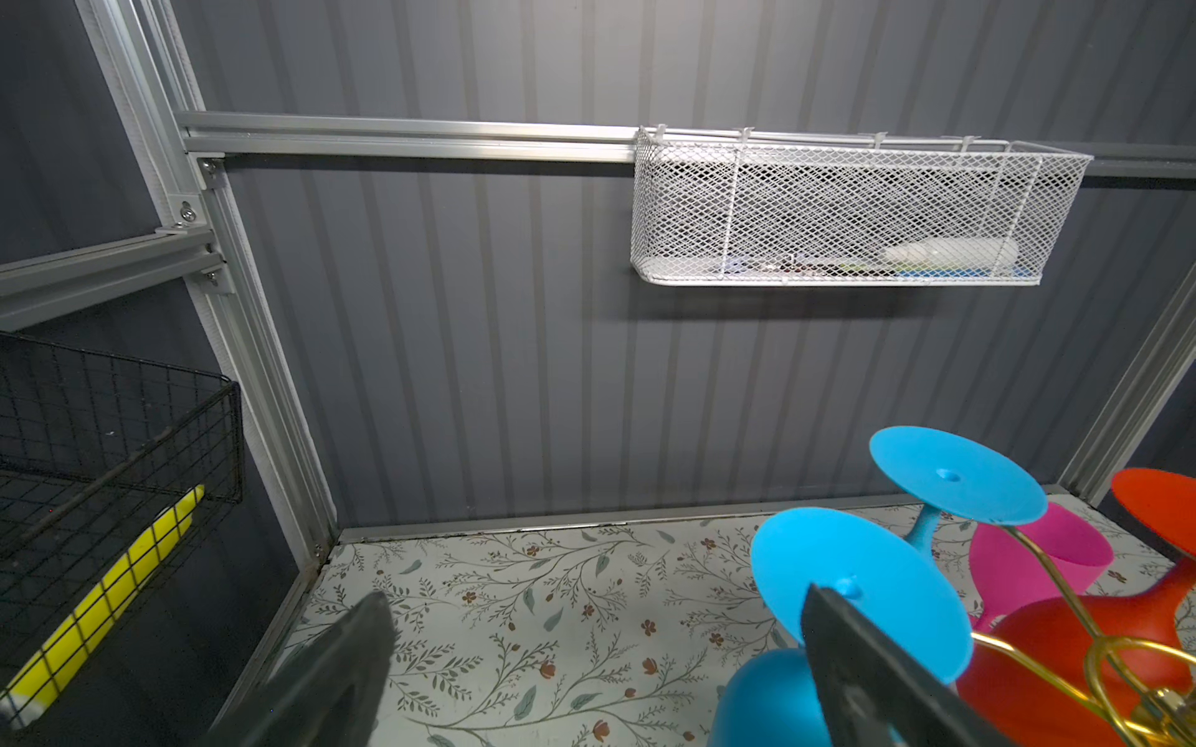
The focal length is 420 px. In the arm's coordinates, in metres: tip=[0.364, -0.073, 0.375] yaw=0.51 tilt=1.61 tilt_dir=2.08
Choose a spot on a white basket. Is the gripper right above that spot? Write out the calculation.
White basket: pixel (754, 208)
Going straight down, the gripper lands: below the picture
Gap right in the picture ≈ 0.146 m
Gap up in the picture ≈ 0.333 m
Picture right, in the arm's axes = (cos(yaw), sin(yaw)) = (cos(0.51), sin(0.51)) = (0.873, 0.488)
Picture up, in the arm's axes = (-sin(yaw), cos(yaw)) = (-0.488, 0.873)
Move = gap right · picture right + gap up · picture up = 0.146 · (0.873, 0.488) + 0.333 · (-0.488, 0.873) = (-0.035, 0.362) m
New position = tip + move = (0.364, -0.073) + (-0.035, 0.362) = (0.329, 0.289) m
Distance to move = √((-0.035)² + 0.362²) = 0.364 m
Lined up (within 0.02 m)? 0.364 ≥ 0.02, so no
